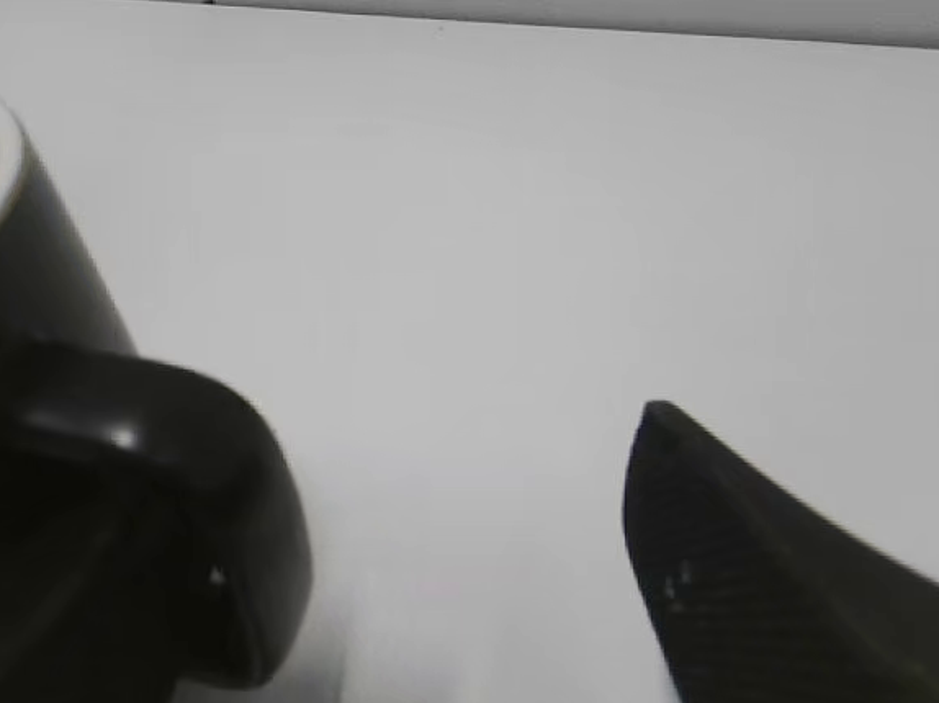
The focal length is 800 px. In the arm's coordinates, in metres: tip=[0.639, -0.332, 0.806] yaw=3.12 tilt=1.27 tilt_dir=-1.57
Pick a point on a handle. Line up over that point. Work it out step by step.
Handle: pixel (246, 476)
Spot straight below the gripper: (435, 597)
Offset right in the picture ~ -0.019 m
Offset up in the picture ~ -0.019 m (measured in the arm's xy plane; from this camera angle, the point appears above the landing spot)
Picture right, in the arm's axes = (cos(yaw), sin(yaw)) = (cos(3.12), sin(3.12)) = (-1.000, 0.022)
Picture up, in the arm's axes = (-sin(yaw), cos(yaw)) = (-0.022, -1.000)
Move = offset right * picture right + offset up * picture up = -0.019 * (-1.000, 0.022) + (-0.019) * (-0.022, -1.000) = (0.019, 0.019) m
Goal = tip + move = (0.639, -0.332) + (0.019, 0.019) = (0.658, -0.313) m
Length of the move = sqrt(0.019**2 + 0.019**2) = 0.027 m
Lined up before moving (within 0.02 m)? 0.027 >= 0.02, so no
